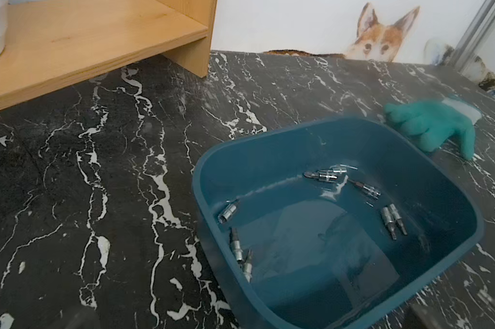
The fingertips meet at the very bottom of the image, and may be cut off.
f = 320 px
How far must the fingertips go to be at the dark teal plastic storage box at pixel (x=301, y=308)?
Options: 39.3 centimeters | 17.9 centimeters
17.9 centimeters
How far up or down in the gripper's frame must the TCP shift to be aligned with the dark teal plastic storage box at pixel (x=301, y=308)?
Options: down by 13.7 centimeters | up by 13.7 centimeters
down by 13.7 centimeters
